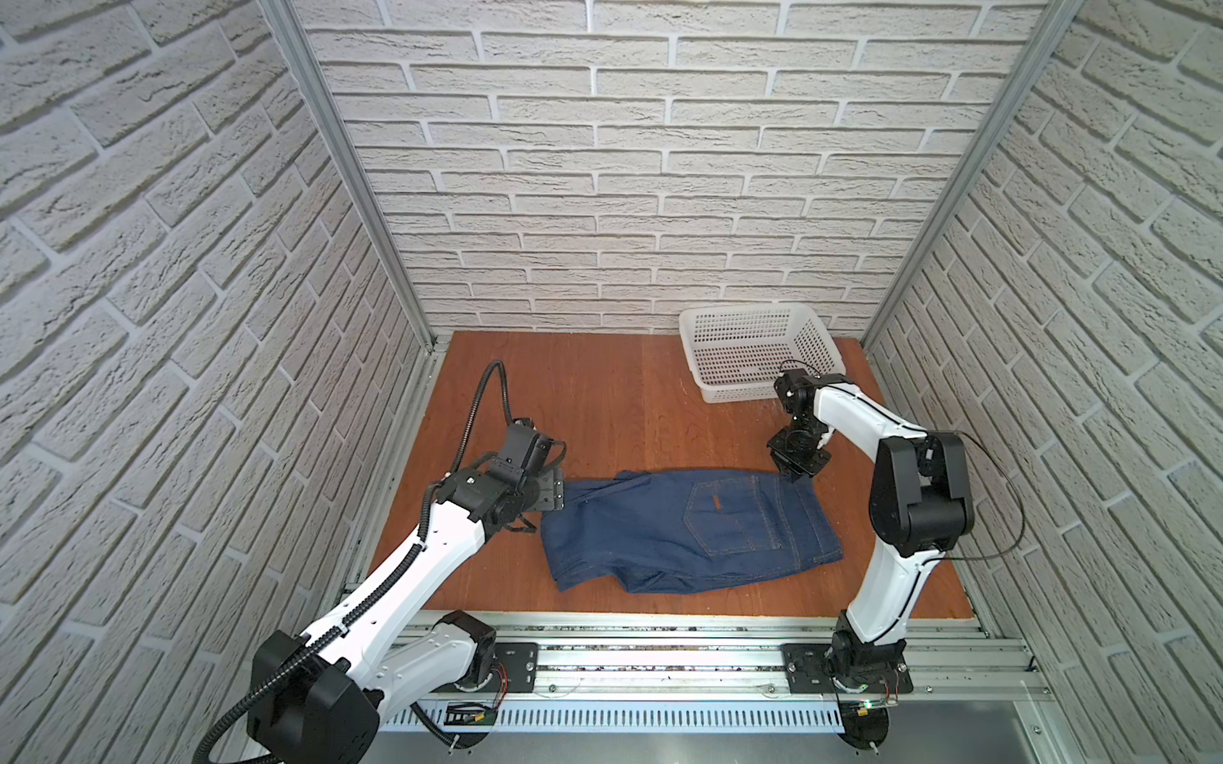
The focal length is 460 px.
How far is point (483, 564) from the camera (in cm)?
86.4
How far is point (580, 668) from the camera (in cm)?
76.6
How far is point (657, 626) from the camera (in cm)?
82.5
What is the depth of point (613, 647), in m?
0.785
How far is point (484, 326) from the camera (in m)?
1.253
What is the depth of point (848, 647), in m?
0.672
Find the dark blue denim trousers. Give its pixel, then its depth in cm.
(639, 533), 87.7 cm
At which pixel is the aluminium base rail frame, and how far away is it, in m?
(600, 671), 0.765 m
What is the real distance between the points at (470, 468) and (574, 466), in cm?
45.6
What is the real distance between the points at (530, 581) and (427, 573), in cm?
41.5
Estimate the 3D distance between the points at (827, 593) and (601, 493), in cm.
45.2
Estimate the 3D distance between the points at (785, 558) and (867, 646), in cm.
21.4
